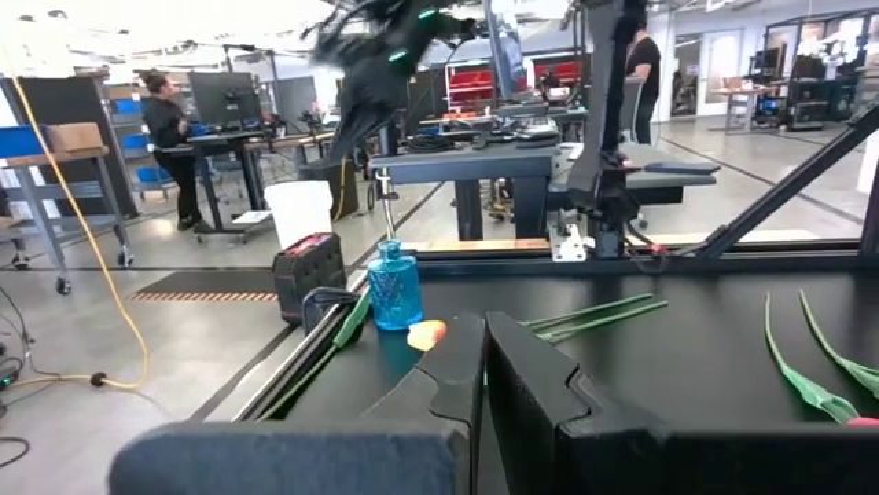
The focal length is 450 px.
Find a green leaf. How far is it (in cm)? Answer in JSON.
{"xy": [816, 396], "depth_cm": 35.2}
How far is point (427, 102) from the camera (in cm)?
505.9
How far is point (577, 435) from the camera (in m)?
0.05
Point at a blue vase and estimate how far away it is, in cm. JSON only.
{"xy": [394, 288], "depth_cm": 54.7}
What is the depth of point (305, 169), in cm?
384.7
